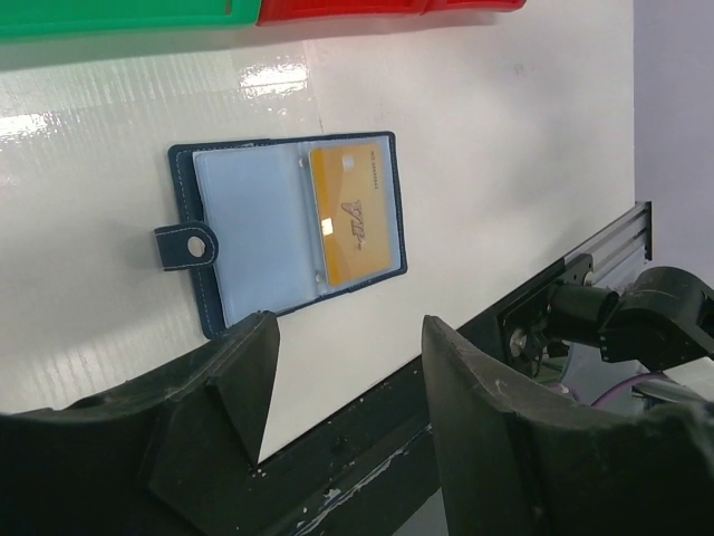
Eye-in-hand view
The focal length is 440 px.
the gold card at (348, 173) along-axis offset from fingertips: 14.3 cm
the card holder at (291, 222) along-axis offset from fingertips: 10.4 cm
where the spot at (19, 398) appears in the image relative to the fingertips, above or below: below
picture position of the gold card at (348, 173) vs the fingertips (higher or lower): higher
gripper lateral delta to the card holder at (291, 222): left 3.8 cm
